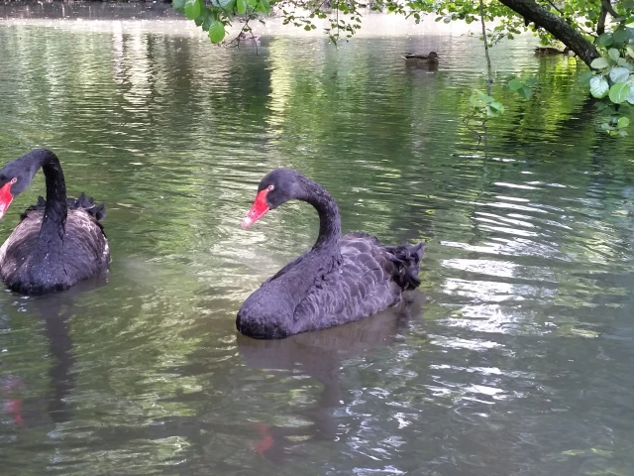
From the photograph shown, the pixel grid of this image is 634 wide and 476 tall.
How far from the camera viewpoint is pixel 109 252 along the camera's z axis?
26.5 ft

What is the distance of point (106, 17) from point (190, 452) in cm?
5199

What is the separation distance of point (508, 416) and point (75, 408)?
251 cm

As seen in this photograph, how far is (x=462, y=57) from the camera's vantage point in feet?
101

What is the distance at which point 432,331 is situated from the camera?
6438mm

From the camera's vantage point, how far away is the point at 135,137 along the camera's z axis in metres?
14.0

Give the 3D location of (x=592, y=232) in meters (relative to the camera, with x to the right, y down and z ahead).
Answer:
(2.76, -0.05, 8.92)

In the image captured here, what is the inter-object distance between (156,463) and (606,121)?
21.3 feet

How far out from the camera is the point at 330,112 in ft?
55.9

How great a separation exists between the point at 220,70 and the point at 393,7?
7.55m

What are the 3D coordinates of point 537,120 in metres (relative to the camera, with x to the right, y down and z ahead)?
(4.13, -2.20, 16.70)

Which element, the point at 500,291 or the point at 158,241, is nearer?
the point at 500,291

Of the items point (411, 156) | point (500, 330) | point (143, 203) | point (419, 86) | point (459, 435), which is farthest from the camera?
point (419, 86)

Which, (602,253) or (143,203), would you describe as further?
(143,203)

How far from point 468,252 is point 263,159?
4.84m

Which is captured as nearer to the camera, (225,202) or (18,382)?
(18,382)

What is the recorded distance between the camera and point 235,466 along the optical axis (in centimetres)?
459

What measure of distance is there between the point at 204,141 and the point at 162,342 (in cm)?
799

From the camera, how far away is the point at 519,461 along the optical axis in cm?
470

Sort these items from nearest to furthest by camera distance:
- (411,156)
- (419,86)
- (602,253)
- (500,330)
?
(500,330) → (602,253) → (411,156) → (419,86)

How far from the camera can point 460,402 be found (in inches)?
210

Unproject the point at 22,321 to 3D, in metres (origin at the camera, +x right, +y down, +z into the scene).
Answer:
(-2.18, 0.62, 6.51)

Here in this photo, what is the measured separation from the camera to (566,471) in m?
4.62
